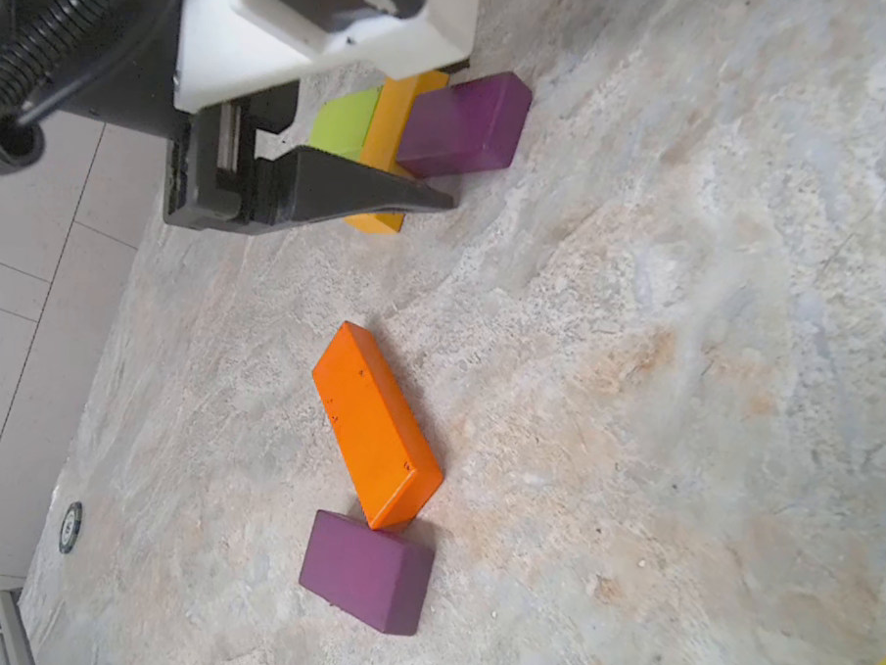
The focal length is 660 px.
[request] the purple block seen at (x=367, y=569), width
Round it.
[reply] 3cm
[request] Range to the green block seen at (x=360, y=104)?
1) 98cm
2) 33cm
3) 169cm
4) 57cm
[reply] 2
